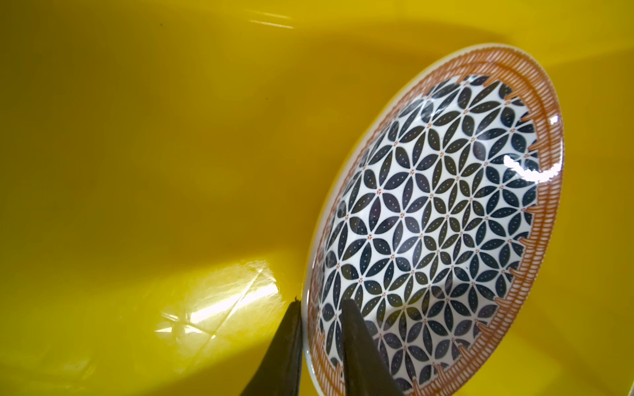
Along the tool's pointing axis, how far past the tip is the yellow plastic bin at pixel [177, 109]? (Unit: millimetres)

Around 27mm

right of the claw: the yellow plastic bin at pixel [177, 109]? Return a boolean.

False

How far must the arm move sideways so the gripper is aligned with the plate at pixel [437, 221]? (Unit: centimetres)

8.5cm right

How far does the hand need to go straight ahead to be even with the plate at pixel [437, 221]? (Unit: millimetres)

Around 70mm

